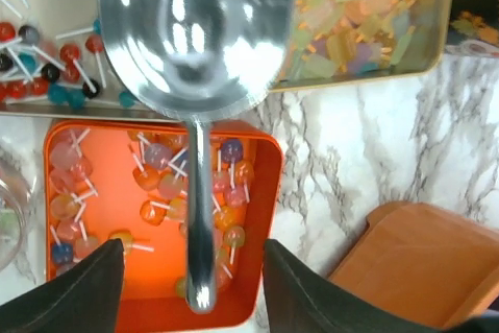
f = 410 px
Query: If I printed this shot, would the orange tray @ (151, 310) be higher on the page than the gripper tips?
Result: no
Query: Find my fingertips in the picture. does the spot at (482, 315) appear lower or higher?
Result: lower
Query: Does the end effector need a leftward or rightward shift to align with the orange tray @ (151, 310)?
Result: left
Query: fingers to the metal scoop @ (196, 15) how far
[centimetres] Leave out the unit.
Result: 8.0
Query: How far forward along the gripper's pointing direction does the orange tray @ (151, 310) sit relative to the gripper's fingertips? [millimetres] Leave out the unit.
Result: 87
